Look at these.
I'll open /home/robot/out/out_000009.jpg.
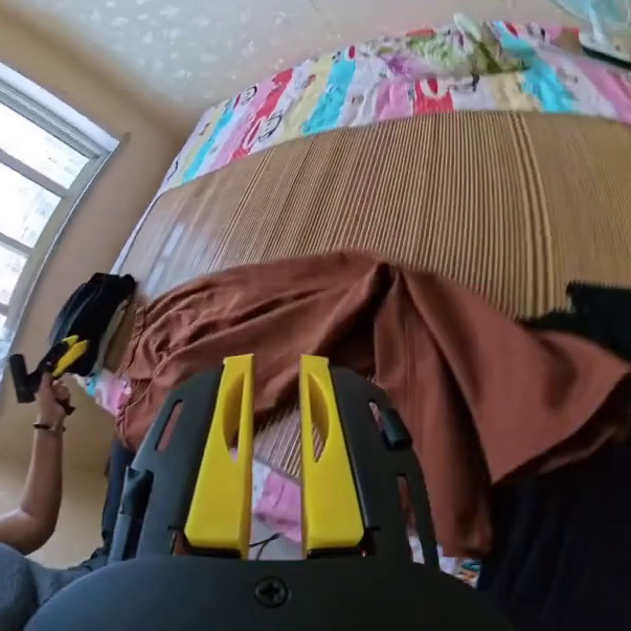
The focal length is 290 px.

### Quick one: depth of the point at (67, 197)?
1376 mm

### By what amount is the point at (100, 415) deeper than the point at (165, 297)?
840 mm

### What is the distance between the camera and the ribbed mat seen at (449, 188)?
501 mm

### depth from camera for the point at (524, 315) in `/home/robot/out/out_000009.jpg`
355 mm

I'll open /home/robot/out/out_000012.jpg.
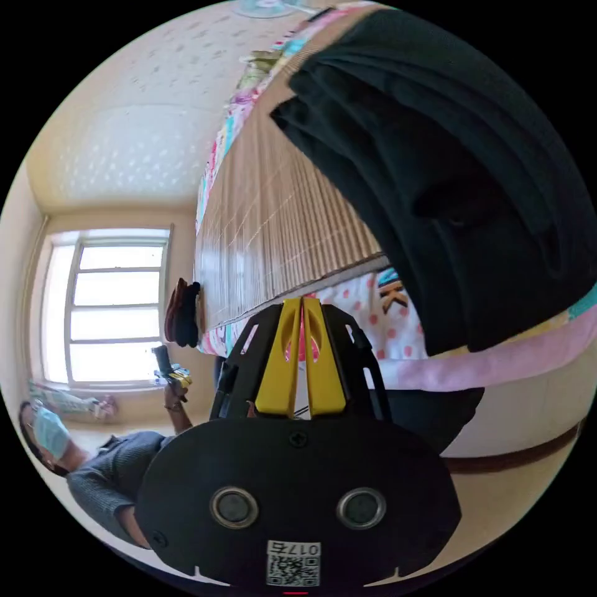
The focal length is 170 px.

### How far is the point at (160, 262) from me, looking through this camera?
1737 mm

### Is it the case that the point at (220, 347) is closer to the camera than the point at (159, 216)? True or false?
true

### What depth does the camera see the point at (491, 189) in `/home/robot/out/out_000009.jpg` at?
465 mm

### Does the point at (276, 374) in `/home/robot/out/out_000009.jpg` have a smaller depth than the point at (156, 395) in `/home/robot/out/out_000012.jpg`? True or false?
true

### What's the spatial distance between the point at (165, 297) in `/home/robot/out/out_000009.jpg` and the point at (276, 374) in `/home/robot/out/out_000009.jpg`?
431 mm

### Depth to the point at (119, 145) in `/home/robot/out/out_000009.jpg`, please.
1512 mm

